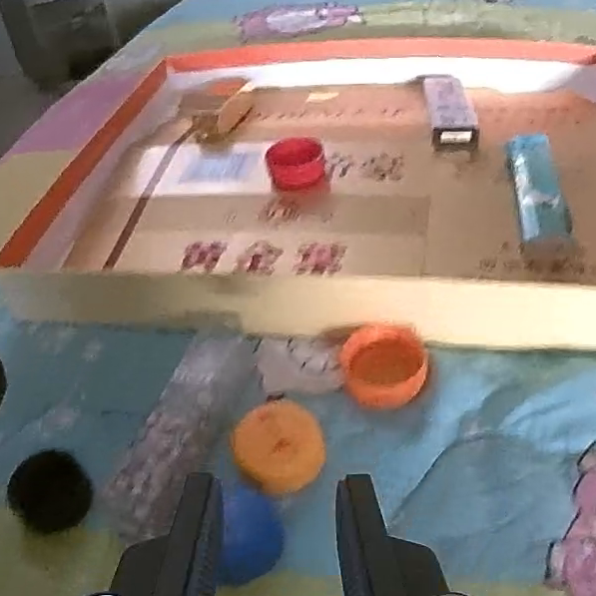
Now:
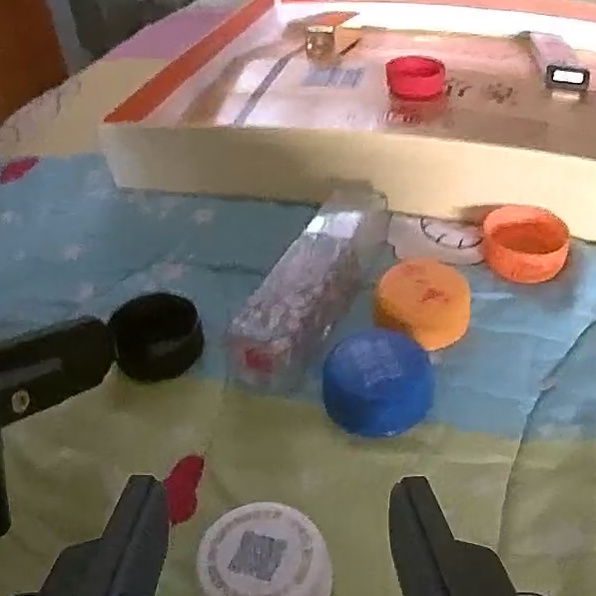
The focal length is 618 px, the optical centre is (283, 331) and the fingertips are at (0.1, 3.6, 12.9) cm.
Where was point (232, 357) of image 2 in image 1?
[111, 515]
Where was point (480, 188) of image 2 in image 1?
[340, 312]
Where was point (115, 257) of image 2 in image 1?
[18, 401]
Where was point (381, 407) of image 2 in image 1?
[230, 565]
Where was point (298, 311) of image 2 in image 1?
[158, 478]
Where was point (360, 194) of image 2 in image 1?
[226, 329]
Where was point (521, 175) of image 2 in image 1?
[377, 299]
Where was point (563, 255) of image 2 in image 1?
[422, 376]
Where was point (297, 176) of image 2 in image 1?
[170, 311]
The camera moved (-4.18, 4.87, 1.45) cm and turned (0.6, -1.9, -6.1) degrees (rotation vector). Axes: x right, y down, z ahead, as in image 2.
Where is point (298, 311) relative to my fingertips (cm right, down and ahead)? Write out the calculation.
Same point in image 1: (158, 478)
Lens distortion: small
Corrected for the turn = (158, 478) rotated by (-0.6, 1.9, 6.1) degrees = (164, 471)
Disparity in y = 471 − 311 = 160 px
Pixels from centre = 471 − 331 = 140 px
Depth = (focal length × move down − pixels from centre × move ahead) / disparity = (618 × 4.87 − 140 × 1.45) / 160 = (3009.66 − 203) / 160 = 2806.66 / 160 = 17.5 cm
Right of the camera = (x − centre x) × depth / focal length = (298 − 283) × 17.5 / 618 = 0.4 cm
Down from the camera = (y − centre y) × depth / focal length = (311 − 331) × 17.5 / 618 = -0.6 cm
Offset = (right, down, depth) − fingertips = (0.4, -0.6, 17.5) − (0.1, 3.6, 12.9) = (0.3, -4.2, 4.6) cm
Between the fingers? no
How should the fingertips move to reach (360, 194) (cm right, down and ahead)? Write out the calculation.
Same point in image 1: (226, 329)
Lens distortion: small
Corrected for the turn = (226, 329) rotated by (-0.6, 1.9, 6.1) degrees = (247, 331)
Disparity in y = 331 − 194 = 137 px
Pixels from centre = 331 − 331 = 0 px
Depth = (focal length × move down − pixels from centre × move ahead) / disparity = (618 × 4.87 − 0 × 1.45) / 137 = (3009.66 − 0) / 137 = 3009.66 / 137 = 22.0 cm
Right of the camera = (x − centre x) × depth / focal length = (360 − 283) × 22.0 / 618 = 2.7 cm
Down from the camera = (y − centre y) × depth / focal length = (194 − 331) × 22.0 / 618 = -4.9 cm
Offset = (right, down, depth) − fingertips = (2.7, -4.9, 22.0) − (0.1, 3.6, 12.9) = (2.6, -8.5, 9.1) cm
Between the fingers? no
